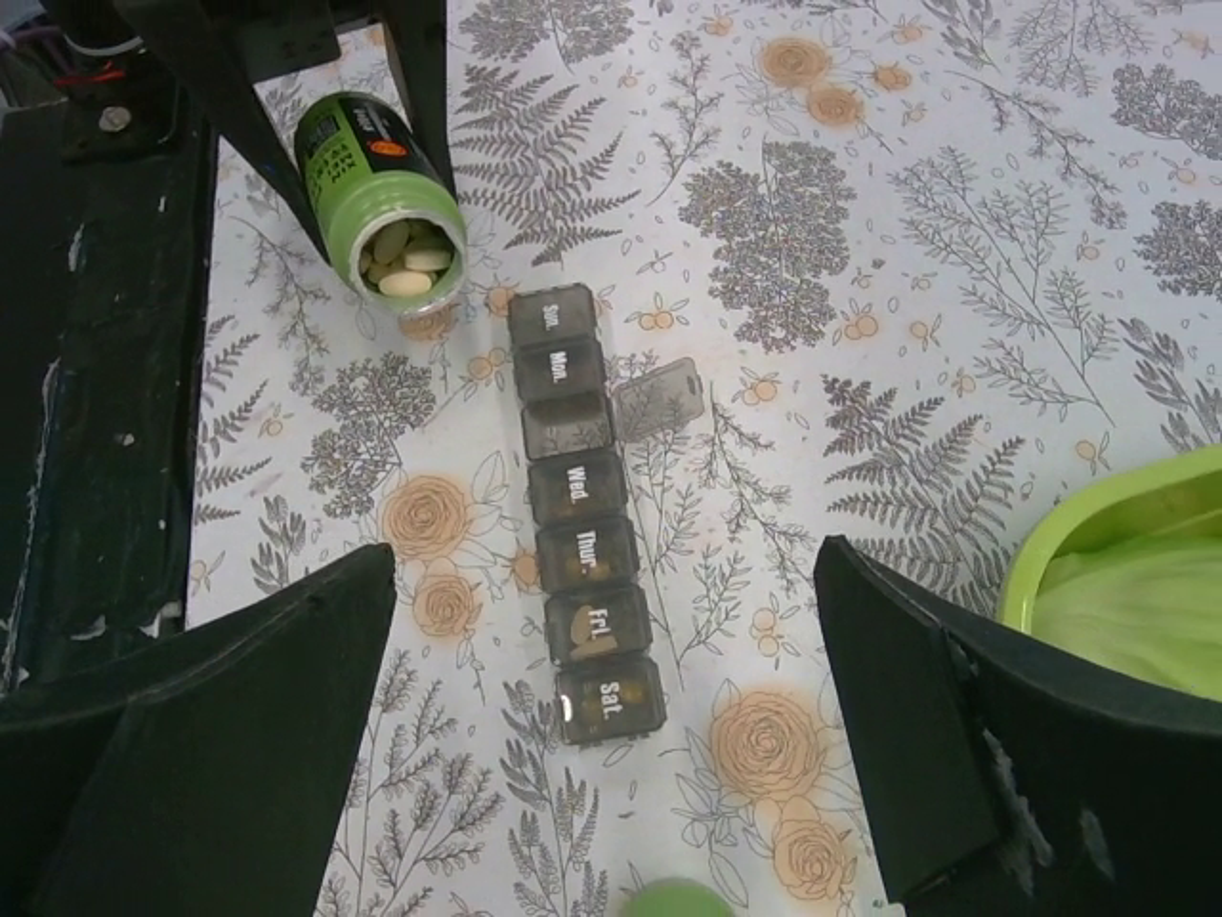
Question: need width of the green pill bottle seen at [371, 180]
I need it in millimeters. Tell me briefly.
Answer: Close to 44 millimeters.

